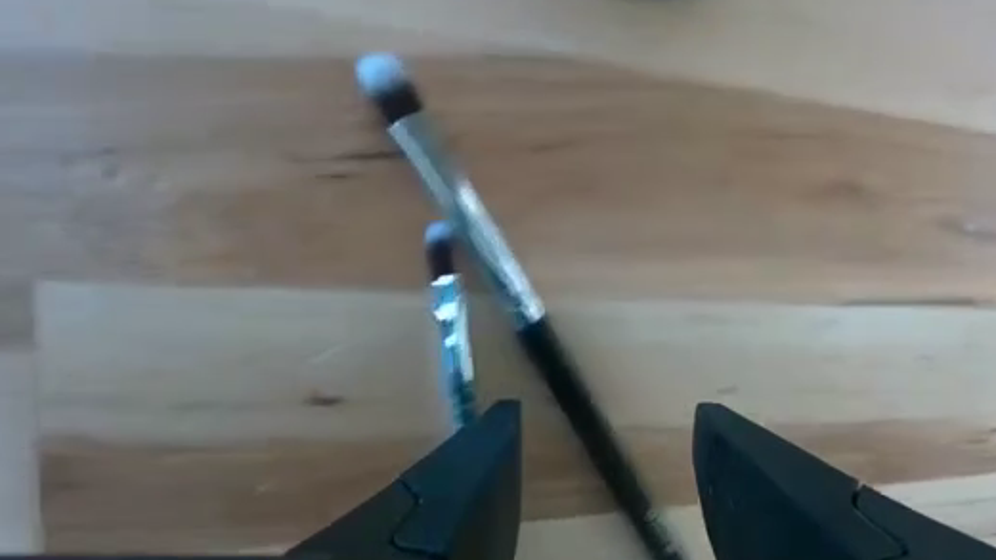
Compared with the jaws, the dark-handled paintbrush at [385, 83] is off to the left.
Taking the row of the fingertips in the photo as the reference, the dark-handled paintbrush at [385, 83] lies above it.
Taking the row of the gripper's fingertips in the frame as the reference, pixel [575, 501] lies below it.
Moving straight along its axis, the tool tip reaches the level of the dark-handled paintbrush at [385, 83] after 1.1 cm.
